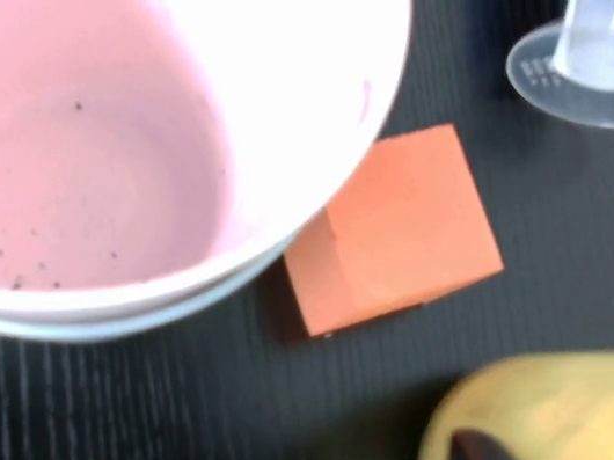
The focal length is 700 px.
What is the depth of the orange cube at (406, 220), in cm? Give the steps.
Actual span ≈ 4.6 cm
Endpoints: (285, 264), (479, 194)
Span in the image = √((479 - 285)² + (264 - 194)²) = 206 px
Depth = focal length · actual span / span in the image = 700 · 4.6 / 206 = 15.6 cm
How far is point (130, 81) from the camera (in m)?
0.15
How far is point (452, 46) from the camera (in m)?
0.20
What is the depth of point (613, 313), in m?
0.20
